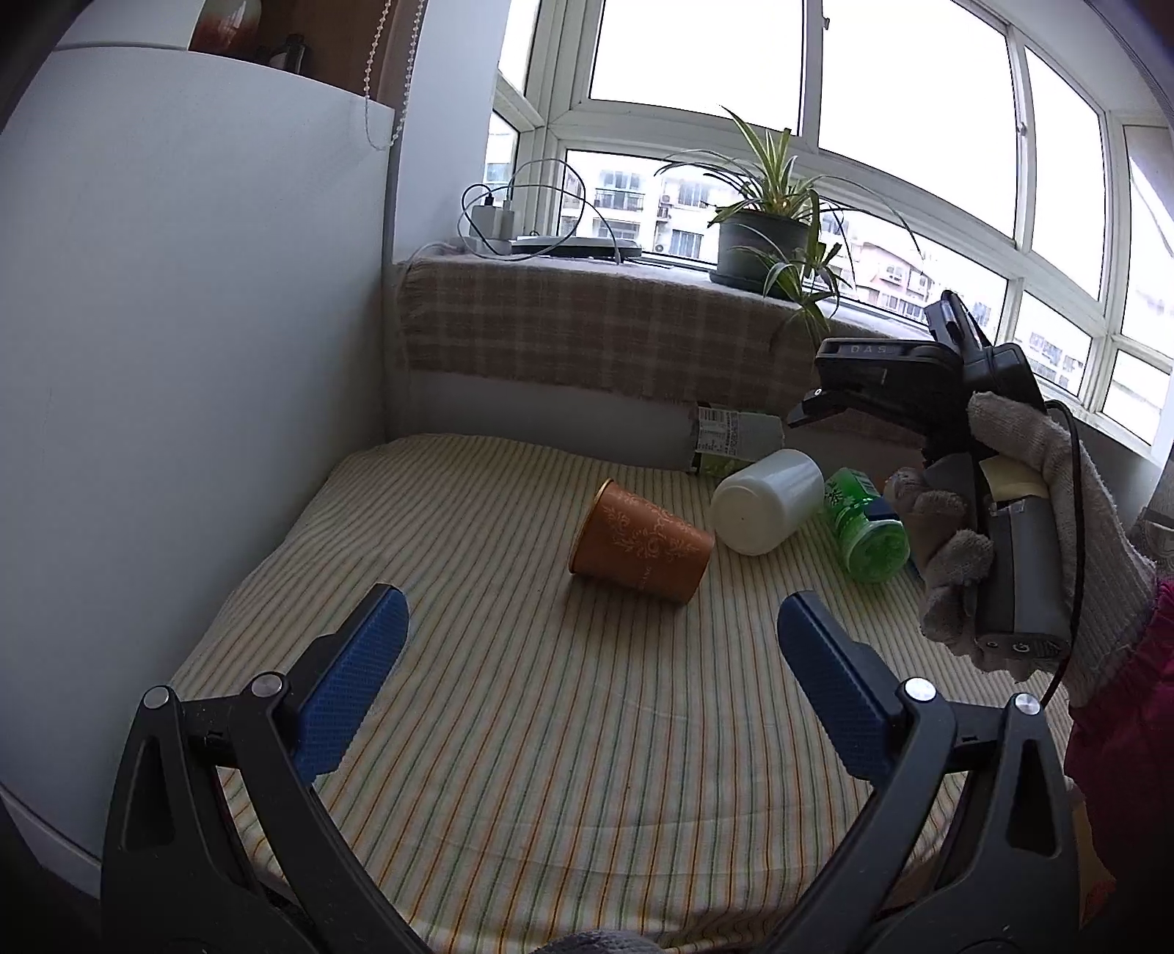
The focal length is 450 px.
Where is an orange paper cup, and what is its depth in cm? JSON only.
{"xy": [640, 543], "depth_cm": 28.3}
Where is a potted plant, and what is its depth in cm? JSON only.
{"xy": [763, 235], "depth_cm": 49.0}
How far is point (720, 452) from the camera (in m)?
0.449
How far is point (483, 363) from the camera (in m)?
0.513
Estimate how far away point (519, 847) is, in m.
0.147
